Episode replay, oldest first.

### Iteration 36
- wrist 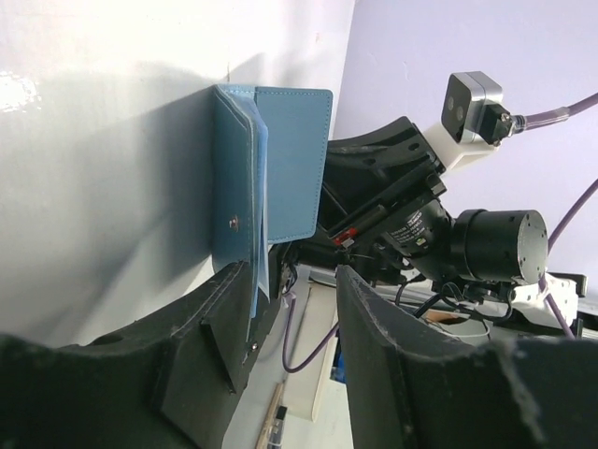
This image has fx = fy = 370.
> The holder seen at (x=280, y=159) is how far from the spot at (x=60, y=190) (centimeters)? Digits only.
12.7
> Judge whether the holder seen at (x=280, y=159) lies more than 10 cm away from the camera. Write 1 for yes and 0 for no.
1
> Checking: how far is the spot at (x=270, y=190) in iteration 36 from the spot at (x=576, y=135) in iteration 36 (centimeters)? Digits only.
69.6
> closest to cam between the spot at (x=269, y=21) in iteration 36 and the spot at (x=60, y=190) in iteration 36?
spot at (x=60, y=190) in iteration 36

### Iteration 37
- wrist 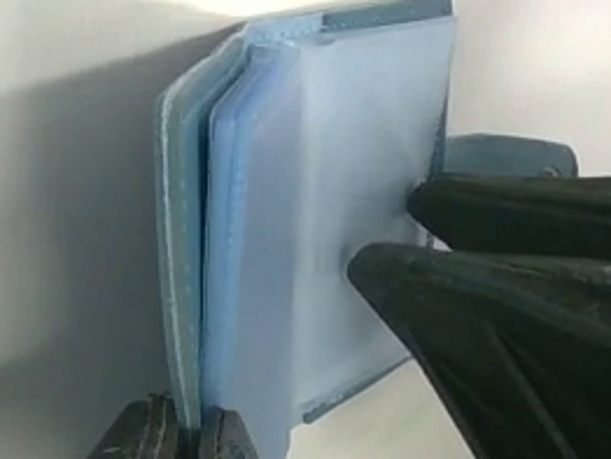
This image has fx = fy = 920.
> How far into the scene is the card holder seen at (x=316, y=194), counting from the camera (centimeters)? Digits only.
21.1
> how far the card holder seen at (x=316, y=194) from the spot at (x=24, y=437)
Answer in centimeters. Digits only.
8.6

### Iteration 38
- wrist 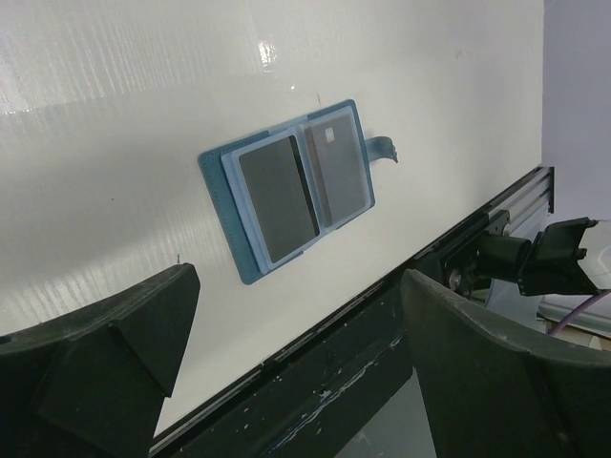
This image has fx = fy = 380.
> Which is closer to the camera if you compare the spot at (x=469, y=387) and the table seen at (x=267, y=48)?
spot at (x=469, y=387)
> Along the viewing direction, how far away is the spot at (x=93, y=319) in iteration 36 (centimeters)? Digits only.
13.2
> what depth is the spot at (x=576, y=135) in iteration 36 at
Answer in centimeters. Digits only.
65.9

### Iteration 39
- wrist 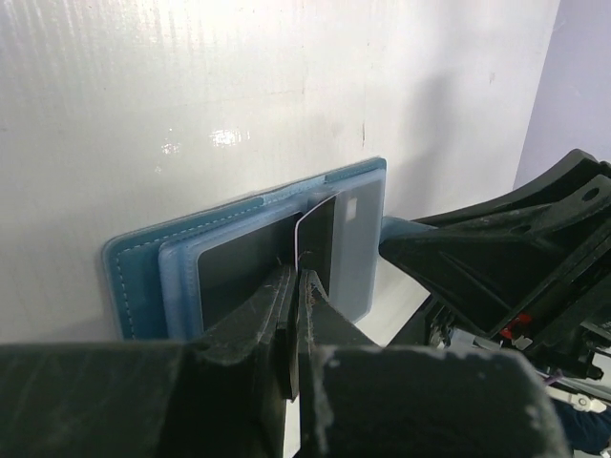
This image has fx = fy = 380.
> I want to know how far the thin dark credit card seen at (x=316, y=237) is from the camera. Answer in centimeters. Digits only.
16.7
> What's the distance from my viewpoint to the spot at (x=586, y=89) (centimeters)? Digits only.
55.6
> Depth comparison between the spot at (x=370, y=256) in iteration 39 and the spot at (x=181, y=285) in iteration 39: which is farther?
spot at (x=370, y=256) in iteration 39
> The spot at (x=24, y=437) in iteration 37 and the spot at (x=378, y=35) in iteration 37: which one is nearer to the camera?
spot at (x=24, y=437) in iteration 37
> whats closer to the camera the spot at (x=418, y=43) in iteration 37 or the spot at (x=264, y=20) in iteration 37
spot at (x=264, y=20) in iteration 37
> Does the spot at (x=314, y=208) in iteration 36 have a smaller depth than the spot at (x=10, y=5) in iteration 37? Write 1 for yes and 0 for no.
0
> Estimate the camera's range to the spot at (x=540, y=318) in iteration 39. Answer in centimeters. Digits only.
20.1
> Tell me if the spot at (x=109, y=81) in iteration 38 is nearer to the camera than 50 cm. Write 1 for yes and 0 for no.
1
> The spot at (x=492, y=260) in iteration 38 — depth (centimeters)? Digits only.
50.3
